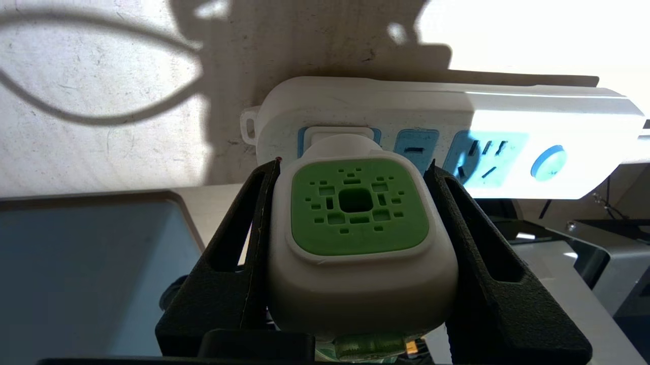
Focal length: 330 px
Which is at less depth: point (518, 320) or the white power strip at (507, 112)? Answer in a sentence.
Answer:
Point (518, 320) and the white power strip at (507, 112) differ in depth, and the closer of them is point (518, 320).
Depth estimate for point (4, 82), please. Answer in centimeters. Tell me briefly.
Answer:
The distance from the camera to point (4, 82) is 16.3 centimeters.
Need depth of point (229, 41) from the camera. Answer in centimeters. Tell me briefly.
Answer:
From the lens, point (229, 41) is about 15.8 centimeters away.
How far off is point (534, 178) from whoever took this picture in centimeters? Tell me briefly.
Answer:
The distance between the lens and point (534, 178) is 17.5 centimeters.
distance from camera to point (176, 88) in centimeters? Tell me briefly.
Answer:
The z-distance from the camera to point (176, 88) is 17.3 centimeters.
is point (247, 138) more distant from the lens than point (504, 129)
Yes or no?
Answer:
Yes.
